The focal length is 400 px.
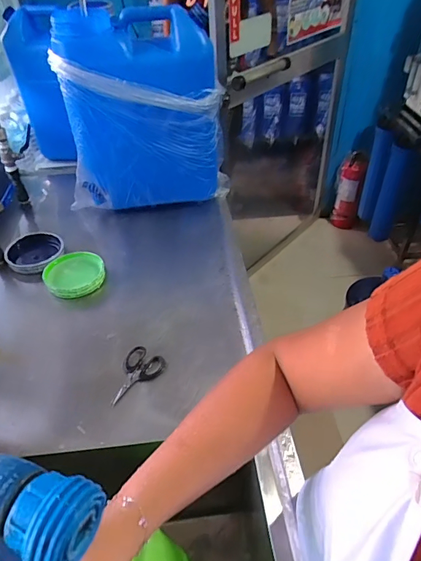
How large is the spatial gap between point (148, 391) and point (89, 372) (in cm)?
10.8

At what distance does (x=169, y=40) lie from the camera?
31.93 inches

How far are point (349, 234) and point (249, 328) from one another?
178.0 cm

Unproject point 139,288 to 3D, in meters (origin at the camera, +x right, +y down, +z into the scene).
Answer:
(-0.153, 0.016, 0.848)

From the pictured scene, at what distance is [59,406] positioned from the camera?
627mm

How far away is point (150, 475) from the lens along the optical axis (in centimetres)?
31.9

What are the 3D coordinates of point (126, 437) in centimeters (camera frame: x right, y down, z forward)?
(-12.5, 23.3, 58.6)

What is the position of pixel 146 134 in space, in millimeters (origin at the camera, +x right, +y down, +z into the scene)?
(-141, -321, 871)

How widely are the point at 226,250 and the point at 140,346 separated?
292 mm

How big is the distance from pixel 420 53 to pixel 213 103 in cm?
142.1

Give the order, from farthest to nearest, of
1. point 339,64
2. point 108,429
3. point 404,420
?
point 339,64, point 108,429, point 404,420

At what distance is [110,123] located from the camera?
848 mm

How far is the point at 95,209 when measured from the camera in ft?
3.405

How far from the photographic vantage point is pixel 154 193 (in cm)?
99.4

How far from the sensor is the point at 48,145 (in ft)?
4.125

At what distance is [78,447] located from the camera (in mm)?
576

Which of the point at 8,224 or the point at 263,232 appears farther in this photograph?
the point at 263,232

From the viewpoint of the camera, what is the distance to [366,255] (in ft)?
7.082

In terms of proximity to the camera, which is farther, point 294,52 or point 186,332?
point 294,52

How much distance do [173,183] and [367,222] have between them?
1771 millimetres

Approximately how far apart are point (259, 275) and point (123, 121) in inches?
56.45

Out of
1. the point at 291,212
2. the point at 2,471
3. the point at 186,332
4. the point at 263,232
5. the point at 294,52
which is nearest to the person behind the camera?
the point at 2,471

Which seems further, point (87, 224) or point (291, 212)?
point (291, 212)
